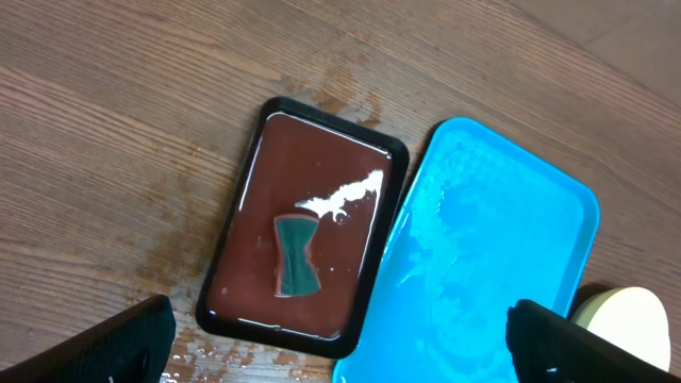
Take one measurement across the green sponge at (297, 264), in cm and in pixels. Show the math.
Physical size ≈ 9.9 cm
Edges: (297, 214), (298, 295)
Size in pixels = sqrt((298 - 297)^2 + (295 - 214)^2) = 81 px
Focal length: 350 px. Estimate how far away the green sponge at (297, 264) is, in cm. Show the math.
Depth = focal length * physical size / size in pixels = 350 * 9.9 / 81 = 42.8 cm
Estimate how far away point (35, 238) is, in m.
0.36
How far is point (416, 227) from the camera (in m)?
0.46
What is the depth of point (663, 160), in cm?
57.7
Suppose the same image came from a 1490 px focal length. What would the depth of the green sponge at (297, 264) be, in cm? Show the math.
Depth = focal length * physical size / size in pixels = 1490 * 9.9 / 81 = 182.1 cm
